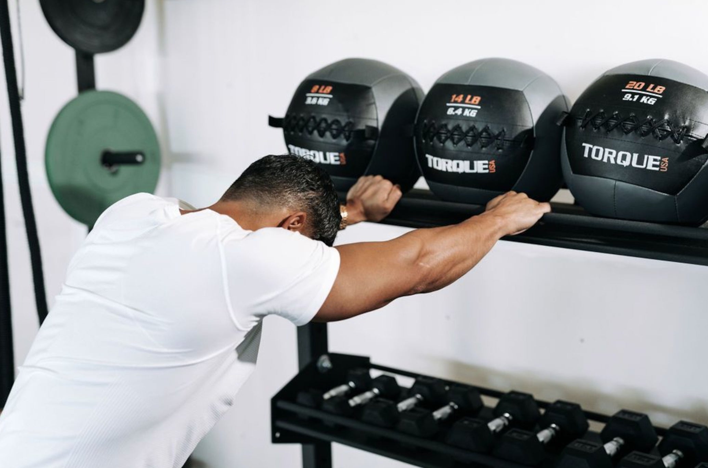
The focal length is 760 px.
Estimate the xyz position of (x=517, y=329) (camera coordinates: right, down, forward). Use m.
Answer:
(0.47, 0.27, 2.16)

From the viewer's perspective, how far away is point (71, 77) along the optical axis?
288cm

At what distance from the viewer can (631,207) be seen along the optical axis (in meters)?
1.36

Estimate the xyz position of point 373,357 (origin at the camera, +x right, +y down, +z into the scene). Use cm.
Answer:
(6, 41, 253)

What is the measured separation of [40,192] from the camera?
9.55 feet

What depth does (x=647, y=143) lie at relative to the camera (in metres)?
1.30

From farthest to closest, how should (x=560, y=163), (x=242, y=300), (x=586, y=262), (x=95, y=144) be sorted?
1. (x=95, y=144)
2. (x=586, y=262)
3. (x=560, y=163)
4. (x=242, y=300)

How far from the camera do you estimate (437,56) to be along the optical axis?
215cm

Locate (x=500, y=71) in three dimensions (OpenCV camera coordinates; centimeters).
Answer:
(30, -33, 153)

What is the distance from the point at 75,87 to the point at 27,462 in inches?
74.5

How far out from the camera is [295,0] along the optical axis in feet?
8.01

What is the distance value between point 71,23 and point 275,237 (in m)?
1.51

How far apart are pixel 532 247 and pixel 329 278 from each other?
97 centimetres

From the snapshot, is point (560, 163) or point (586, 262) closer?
point (560, 163)

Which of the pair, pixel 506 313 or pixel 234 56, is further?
pixel 234 56

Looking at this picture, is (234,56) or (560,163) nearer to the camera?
(560,163)

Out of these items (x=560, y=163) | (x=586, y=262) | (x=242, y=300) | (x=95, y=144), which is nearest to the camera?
(x=242, y=300)

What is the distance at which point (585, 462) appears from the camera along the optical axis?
4.88ft

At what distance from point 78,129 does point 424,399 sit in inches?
55.9

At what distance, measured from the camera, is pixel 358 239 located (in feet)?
8.20

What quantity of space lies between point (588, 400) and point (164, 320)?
128 cm

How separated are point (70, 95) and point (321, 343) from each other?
1517 millimetres

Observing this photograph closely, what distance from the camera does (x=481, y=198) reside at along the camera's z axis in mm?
1576
